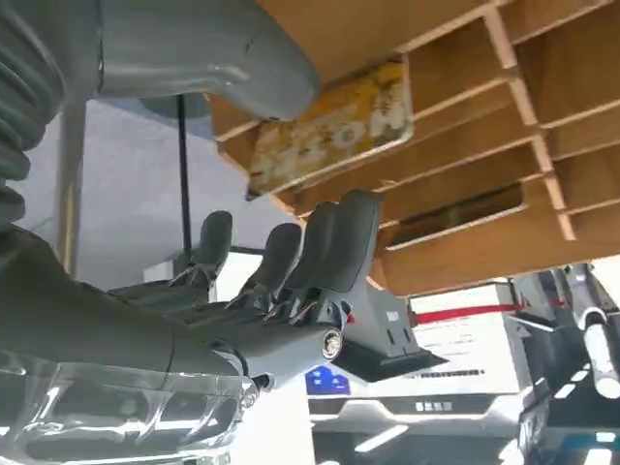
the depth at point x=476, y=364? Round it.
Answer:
678 cm
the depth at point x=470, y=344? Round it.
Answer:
688 cm
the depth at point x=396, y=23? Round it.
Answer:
13 cm
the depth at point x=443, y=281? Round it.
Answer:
23 cm
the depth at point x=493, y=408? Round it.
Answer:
651 cm
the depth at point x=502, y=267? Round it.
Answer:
21 cm
